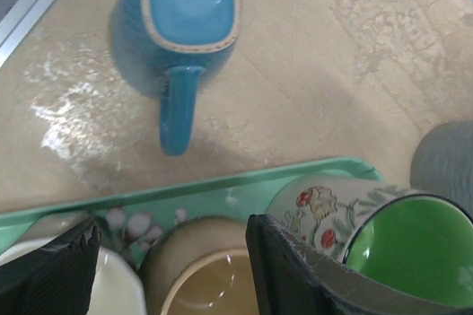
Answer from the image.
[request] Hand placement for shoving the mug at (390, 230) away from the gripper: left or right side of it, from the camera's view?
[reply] left
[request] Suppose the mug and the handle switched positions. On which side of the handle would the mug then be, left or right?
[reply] left
